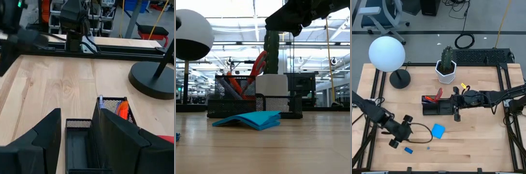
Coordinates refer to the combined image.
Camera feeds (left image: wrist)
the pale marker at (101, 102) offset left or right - 52 mm right.
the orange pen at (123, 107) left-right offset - 81 mm right.
